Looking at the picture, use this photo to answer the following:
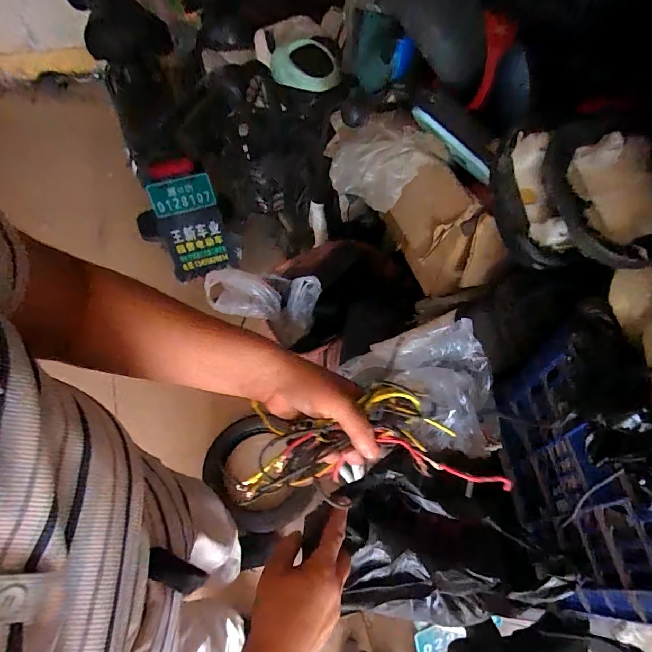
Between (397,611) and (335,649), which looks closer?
(397,611)

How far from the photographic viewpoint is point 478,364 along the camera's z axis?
577 millimetres

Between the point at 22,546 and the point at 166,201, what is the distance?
1.16 meters

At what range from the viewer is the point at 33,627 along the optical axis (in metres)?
0.19

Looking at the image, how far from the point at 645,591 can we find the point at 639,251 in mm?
309

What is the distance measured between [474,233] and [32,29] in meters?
2.27

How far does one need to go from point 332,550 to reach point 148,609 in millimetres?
165

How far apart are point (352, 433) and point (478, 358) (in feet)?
1.00

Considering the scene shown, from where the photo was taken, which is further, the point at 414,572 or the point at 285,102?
the point at 285,102

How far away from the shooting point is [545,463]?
1.557 feet

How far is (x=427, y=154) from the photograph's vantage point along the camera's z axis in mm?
587

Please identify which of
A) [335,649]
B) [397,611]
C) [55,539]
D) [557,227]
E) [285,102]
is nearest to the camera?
[55,539]

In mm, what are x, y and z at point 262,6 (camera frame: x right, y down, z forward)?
(-190, -997, 1354)

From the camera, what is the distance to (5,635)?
0.18 m

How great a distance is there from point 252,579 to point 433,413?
2.825 ft

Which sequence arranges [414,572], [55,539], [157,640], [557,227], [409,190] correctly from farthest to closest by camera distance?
[409,190] > [414,572] > [557,227] > [157,640] > [55,539]

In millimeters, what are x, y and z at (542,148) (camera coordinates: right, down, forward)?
(215, -173, 396)

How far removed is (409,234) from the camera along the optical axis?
2.209ft

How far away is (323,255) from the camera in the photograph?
3.544ft

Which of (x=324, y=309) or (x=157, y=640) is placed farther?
(x=324, y=309)

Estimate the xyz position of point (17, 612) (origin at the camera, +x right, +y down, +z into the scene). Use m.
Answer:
(-0.147, 0.138, 0.190)

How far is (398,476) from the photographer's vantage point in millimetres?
463

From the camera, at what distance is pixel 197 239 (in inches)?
51.65
